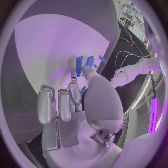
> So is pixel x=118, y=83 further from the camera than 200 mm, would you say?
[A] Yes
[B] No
A
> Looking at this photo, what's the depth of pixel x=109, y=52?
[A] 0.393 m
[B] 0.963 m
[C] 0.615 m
A
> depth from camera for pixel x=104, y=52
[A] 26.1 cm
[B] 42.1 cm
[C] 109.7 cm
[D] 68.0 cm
A
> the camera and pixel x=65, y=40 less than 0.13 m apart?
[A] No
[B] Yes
B
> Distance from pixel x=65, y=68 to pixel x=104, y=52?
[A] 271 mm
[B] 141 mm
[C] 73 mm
A
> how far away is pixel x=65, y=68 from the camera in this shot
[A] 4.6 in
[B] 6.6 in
A
